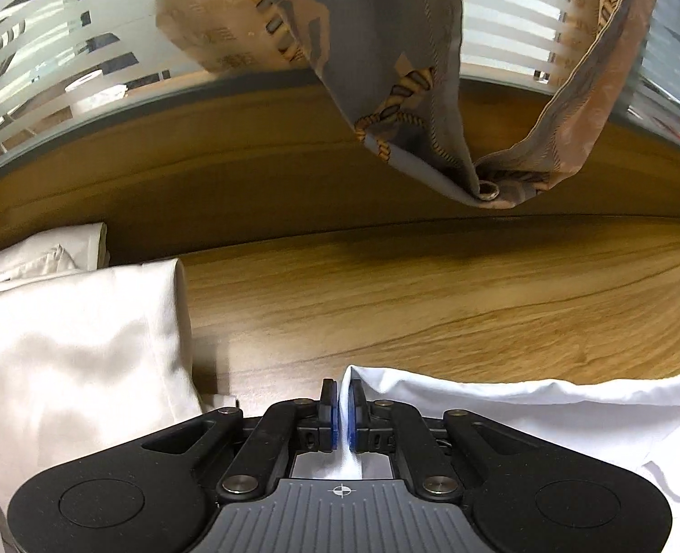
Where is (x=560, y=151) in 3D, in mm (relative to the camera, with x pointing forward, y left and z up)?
(195, -157, 93)

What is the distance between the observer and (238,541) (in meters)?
0.040

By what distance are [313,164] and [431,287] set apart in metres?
0.128

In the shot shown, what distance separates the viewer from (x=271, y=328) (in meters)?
0.224

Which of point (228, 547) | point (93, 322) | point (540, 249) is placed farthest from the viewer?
point (540, 249)

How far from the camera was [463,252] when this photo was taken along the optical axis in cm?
27.9

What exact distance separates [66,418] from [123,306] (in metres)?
0.065

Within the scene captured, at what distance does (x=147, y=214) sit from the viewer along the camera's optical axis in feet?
0.772

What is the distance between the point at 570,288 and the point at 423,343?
168 millimetres

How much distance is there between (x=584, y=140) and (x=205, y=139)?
269 millimetres

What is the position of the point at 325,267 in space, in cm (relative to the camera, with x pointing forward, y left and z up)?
(26.1, 1.2, 0.7)

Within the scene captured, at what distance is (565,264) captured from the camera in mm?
280

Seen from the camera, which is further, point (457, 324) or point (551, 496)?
point (457, 324)

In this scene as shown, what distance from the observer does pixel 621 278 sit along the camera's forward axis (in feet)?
0.904

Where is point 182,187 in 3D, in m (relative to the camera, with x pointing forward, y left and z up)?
(0.228, 0.117, 0.068)

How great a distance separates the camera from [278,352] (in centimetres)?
21.3

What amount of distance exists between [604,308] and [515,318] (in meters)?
0.114

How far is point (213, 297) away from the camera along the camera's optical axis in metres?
0.237

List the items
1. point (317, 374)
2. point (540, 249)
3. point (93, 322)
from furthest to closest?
point (540, 249)
point (317, 374)
point (93, 322)

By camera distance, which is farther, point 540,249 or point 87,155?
point 540,249

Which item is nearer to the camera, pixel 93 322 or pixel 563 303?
pixel 93 322

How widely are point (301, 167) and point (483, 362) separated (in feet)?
0.621

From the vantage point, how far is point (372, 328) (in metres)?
0.228
